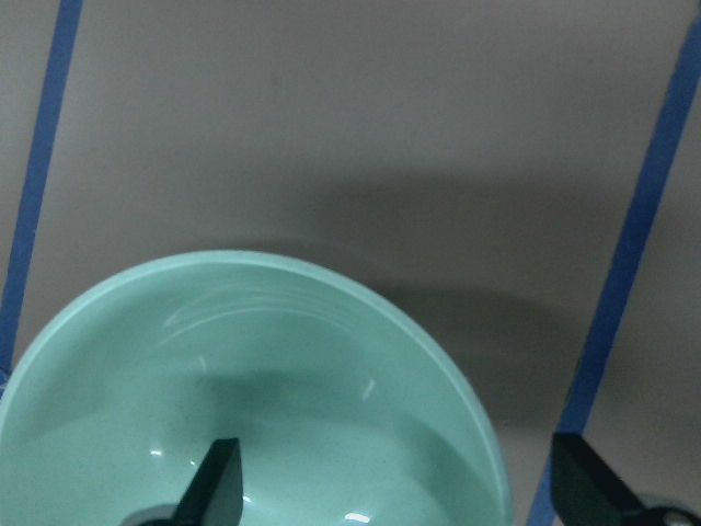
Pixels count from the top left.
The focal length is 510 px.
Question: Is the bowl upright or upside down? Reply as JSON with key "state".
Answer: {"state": "upright"}

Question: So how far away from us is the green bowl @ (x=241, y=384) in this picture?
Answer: roughly 19.2 cm

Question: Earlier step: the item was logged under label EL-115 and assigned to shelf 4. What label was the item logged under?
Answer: The item was logged under label EL-115.

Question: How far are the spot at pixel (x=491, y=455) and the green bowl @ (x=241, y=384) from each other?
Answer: roughly 9.5 cm

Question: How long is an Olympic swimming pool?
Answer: An Olympic swimming pool is 50 metres long.

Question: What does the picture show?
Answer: A shiny pale green bowl sits on a greyish surface with blue stripes, with dark gripper fingertips at the bottom edge.

